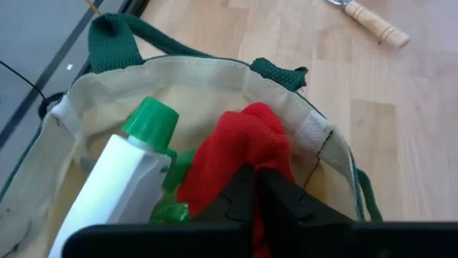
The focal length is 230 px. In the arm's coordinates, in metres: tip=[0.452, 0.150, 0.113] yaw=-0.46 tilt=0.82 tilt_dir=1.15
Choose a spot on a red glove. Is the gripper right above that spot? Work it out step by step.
Red glove: pixel (240, 155)
Spot straight below the gripper: (252, 171)
Gap right in the image ≈ -0.006 m
Gap up in the image ≈ 0.003 m
Image right, in the arm's axes = (cos(yaw), sin(yaw)) = (cos(-0.46), sin(-0.46)) = (0.896, -0.444)
Image up, in the arm's axes = (-sin(yaw), cos(yaw)) = (0.444, 0.896)
Move = gap right × image right + gap up × image up = -0.006 × (0.896, -0.444) + 0.003 × (0.444, 0.896) = (-0.004, 0.005) m
Target = tip + move = (0.452, 0.150) + (-0.004, 0.005) = (0.448, 0.155) m
Length of the move = √((-0.004)² + 0.005²) = 0.006 m
Lined up (within 0.02 m)? 0.006 < 0.02, so yes
